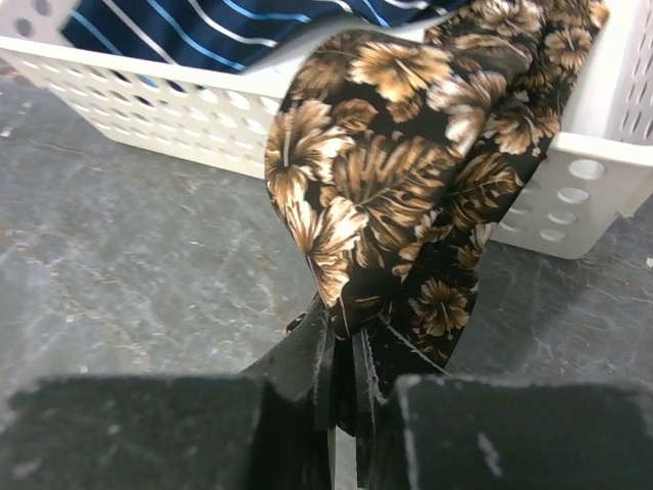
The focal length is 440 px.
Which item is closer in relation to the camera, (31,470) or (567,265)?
(31,470)

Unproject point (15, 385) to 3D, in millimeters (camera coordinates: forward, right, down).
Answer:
(218, -149, 68)

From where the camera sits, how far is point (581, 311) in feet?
0.553

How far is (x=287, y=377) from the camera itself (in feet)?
0.250

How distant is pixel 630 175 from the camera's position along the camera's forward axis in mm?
112

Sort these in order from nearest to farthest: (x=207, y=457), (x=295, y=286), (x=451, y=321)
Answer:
(x=207, y=457) < (x=451, y=321) < (x=295, y=286)

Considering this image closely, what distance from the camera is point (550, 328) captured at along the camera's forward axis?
169 millimetres

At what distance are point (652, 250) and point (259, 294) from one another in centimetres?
16.9

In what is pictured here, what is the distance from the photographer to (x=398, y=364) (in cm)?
8.2

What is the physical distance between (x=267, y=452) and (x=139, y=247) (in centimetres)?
22.2

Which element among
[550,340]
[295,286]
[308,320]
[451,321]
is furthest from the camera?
[295,286]

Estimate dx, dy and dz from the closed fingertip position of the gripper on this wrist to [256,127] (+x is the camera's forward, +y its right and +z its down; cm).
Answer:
(3.0, -3.4, -6.5)

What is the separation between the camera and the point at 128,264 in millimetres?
233

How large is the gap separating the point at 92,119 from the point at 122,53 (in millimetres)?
40

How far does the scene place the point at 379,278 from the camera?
0.098 m

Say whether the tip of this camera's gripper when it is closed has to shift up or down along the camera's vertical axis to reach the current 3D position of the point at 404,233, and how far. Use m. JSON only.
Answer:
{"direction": "up", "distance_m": 0.020}

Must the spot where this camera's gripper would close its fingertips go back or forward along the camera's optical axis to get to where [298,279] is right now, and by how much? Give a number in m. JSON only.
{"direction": "forward", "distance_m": 0.056}

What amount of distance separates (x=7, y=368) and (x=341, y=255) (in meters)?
0.211

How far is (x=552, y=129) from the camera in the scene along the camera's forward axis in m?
0.110

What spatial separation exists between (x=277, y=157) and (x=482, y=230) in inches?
2.32

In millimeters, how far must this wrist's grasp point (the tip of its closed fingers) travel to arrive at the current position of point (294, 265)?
64

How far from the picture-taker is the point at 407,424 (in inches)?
1.23

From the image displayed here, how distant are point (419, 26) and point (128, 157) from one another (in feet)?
0.610

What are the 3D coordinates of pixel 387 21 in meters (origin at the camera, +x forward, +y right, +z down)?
(0.244, 0.034, -0.124)

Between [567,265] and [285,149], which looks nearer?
[285,149]

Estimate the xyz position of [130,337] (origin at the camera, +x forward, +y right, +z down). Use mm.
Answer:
(214, -93, 44)

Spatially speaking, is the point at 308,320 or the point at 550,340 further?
the point at 550,340
